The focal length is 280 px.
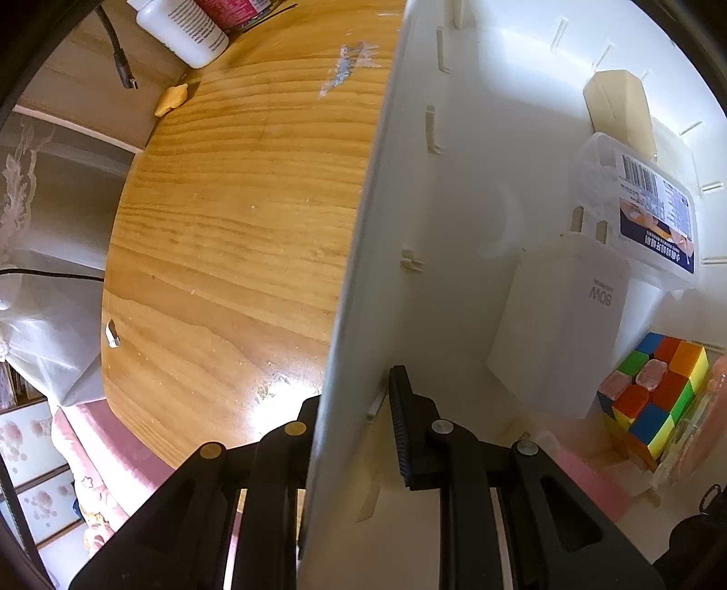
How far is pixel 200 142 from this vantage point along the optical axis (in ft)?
0.502

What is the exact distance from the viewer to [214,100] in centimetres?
15.1

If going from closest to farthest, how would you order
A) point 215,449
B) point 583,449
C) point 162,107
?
point 215,449
point 583,449
point 162,107

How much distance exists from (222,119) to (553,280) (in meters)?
0.219

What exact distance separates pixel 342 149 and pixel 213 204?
8.9 centimetres

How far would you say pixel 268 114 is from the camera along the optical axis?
0.143 metres

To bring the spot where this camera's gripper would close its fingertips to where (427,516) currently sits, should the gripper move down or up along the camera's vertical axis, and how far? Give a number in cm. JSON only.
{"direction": "down", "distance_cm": 9.2}

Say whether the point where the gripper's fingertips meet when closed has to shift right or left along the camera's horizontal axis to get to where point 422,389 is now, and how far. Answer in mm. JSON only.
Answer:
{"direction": "right", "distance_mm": 29}

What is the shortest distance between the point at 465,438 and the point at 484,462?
0.033ft

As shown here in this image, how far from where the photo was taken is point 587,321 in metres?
0.068

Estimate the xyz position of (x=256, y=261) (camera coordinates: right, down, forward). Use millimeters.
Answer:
(-61, -24, 147)

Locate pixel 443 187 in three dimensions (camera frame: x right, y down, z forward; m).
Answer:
(0.040, -0.058, 0.126)

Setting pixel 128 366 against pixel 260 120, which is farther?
pixel 128 366

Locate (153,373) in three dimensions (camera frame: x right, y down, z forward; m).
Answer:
(-0.166, 0.055, 0.169)

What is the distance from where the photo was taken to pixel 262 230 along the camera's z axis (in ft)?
0.479

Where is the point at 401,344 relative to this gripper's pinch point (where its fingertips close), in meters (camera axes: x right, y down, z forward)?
(0.018, -0.015, 0.001)

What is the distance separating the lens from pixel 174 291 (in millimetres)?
160

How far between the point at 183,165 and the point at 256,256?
0.349 feet

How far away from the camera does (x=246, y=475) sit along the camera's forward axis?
6.5 cm

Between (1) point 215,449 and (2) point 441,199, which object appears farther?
(2) point 441,199

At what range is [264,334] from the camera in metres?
0.149

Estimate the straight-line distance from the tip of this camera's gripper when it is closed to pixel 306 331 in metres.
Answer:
0.039

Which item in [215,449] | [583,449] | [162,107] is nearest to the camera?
[215,449]

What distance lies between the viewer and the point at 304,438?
0.076m

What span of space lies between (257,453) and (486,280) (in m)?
0.120

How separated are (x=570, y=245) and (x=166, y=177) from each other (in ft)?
0.819

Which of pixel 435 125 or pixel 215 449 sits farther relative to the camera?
pixel 435 125
